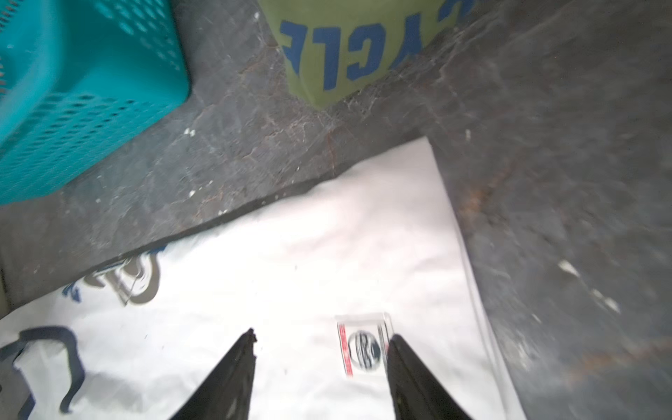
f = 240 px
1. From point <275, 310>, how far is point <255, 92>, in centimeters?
Around 16.0cm.
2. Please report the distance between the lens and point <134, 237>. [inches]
Point <134, 237> sits about 9.7in away.
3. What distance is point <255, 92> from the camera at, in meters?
0.182m from the camera.
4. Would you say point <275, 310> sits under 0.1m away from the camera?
Nope.
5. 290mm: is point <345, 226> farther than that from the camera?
Nope.
